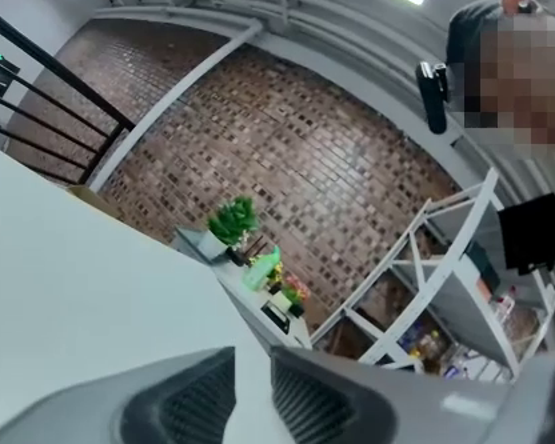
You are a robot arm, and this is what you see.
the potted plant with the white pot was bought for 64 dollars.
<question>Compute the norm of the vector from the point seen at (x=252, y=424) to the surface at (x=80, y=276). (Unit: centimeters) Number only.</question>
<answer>33.1</answer>
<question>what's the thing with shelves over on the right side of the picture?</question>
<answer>it's a white metal-looking shelving rack with stuff on it.</answer>
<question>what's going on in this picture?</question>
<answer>a wrist or gripper camera looks past two dark ridged fingers and a white surface toward a brick wall, with plants and a spray bottle on a ledge, a white shelf on the right and a person with a blurred face at the top right.</answer>
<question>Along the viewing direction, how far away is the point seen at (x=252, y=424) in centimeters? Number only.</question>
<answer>20.7</answer>
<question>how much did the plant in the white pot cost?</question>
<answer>64 dollars</answer>
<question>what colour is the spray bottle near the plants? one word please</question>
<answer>green</answer>
